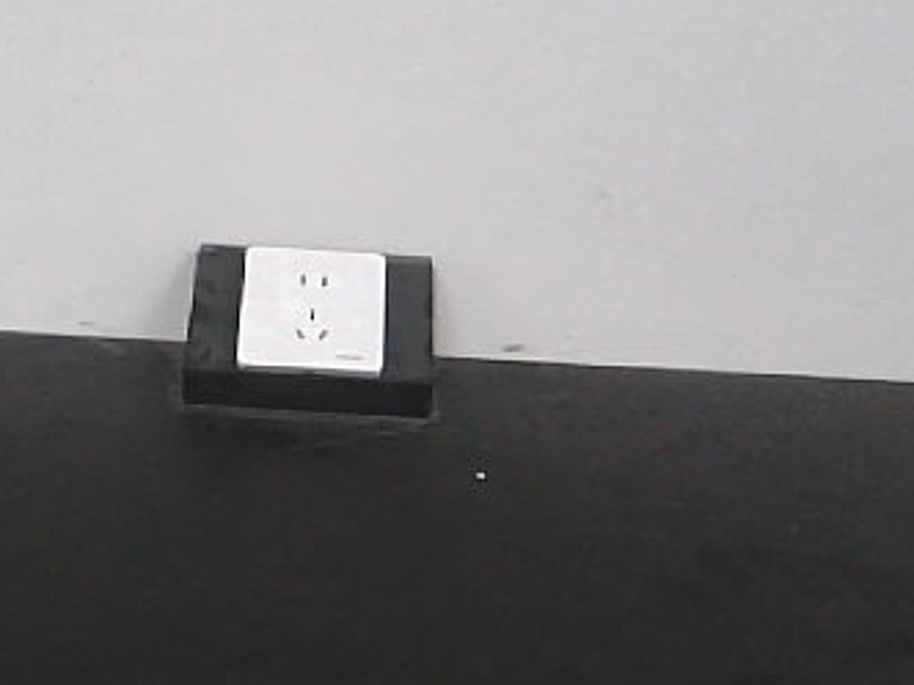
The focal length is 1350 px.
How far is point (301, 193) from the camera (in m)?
0.83
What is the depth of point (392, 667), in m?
0.59
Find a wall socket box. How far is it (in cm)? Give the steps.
Pixel: (298, 331)
Endpoints: (189, 324), (431, 336)
Apparent size = sqrt((431 - 189)^2 + (336 - 324)^2) = 242 px
Physical size: about 14.4 cm
Depth = focal length * physical size / apparent size = 1350 * 14.4 / 242 = 80.3 cm
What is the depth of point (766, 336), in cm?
86.4
